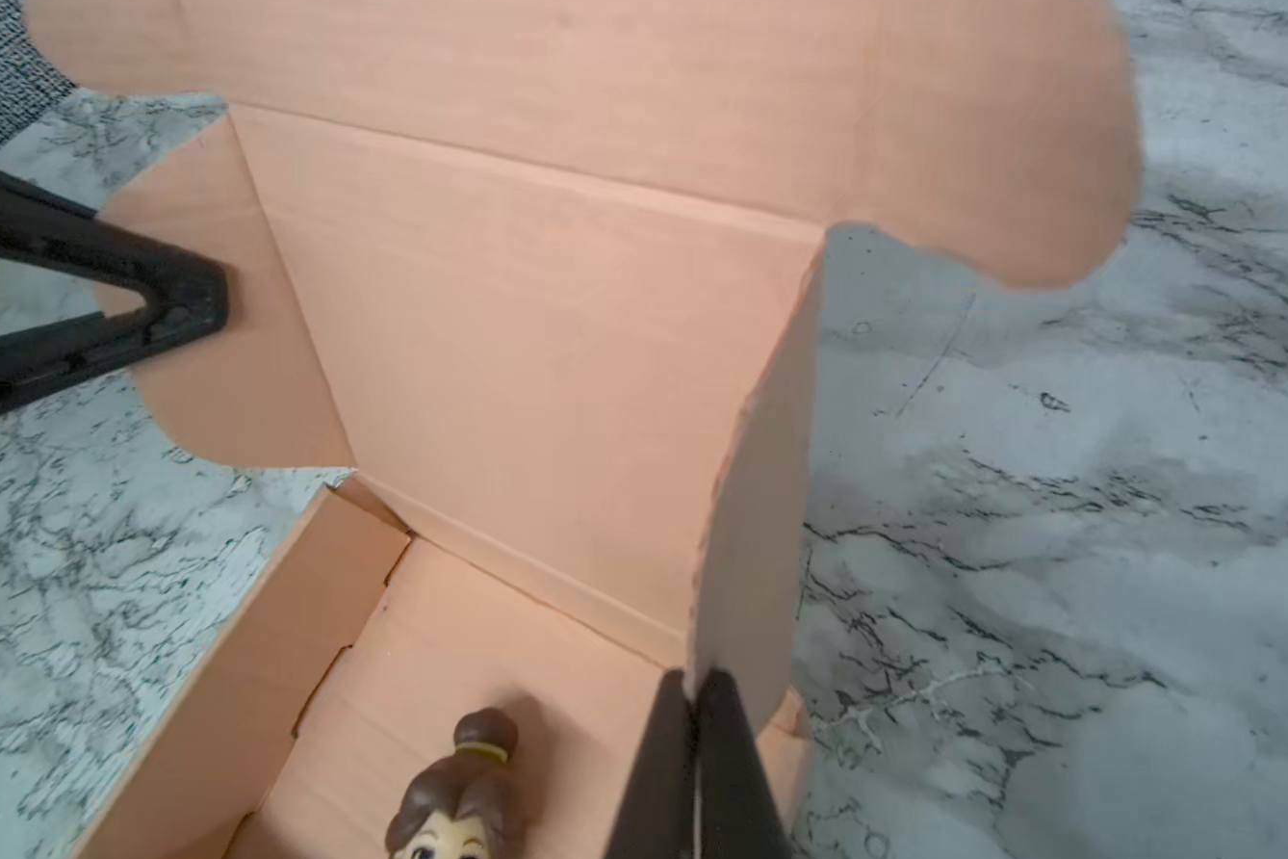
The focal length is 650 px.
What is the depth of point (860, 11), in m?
0.073
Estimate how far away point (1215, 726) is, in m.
0.159
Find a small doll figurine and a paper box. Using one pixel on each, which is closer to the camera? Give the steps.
Small doll figurine: at (456, 827), depth ≈ 14.1 cm
Paper box: at (572, 72), depth ≈ 9.5 cm
Compare the depths: 9.5 < 14.1
Answer: paper box
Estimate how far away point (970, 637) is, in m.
0.180
